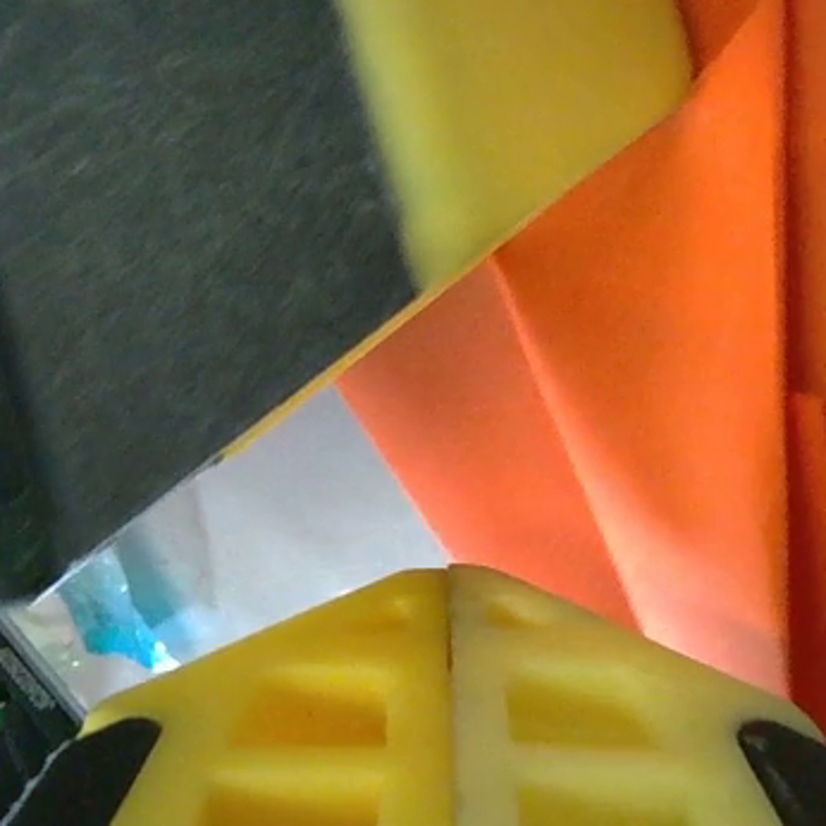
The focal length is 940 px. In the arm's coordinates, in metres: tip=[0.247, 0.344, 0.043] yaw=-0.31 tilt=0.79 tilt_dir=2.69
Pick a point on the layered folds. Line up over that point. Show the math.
Layered folds: at (681, 333)
Spot straight below the gripper: (626, 496)
Offset right in the image ≈ 0.006 m
Offset up in the image ≈ 0.024 m
Image right, in the arm's axes = (cos(yaw), sin(yaw)) = (cos(-0.31), sin(-0.31)) = (0.952, -0.305)
Image up, in the arm's axes = (-sin(yaw), cos(yaw)) = (0.305, 0.952)
Move = offset right × image right + offset up × image up = 0.006 × (0.952, -0.305) + 0.024 × (0.305, 0.952) = (0.013, 0.021) m
New position = tip + move = (0.247, 0.344) + (0.013, 0.021) = (0.260, 0.365) m
Length of the move = √(0.013² + 0.021²) = 0.025 m
Lined up before moving (within 0.02 m)? 0.025 ≥ 0.02, so no
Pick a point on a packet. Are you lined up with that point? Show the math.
Packet: at (108, 605)
Spot straight below the gripper: (626, 496)
Offset right in the image ≈ -0.154 m
Offset up in the image ≈ -0.108 m
Image right, in the arm's axes = (cos(yaw), sin(yaw)) = (cos(-0.31), sin(-0.31)) = (0.952, -0.305)
Image up, in the arm's axes = (-sin(yaw), cos(yaw)) = (0.305, 0.952)
Move = offset right × image right + offset up × image up = -0.154 × (0.952, -0.305) + (-0.108) × (0.305, 0.952) = (-0.180, -0.056) m
New position = tip + move = (0.247, 0.344) + (-0.180, -0.056) = (0.067, 0.288) m
Length of the move = √((-0.180)² + (-0.056)²) = 0.189 m
Lined up (within 0.02 m)? 0.189 ≥ 0.02, so no
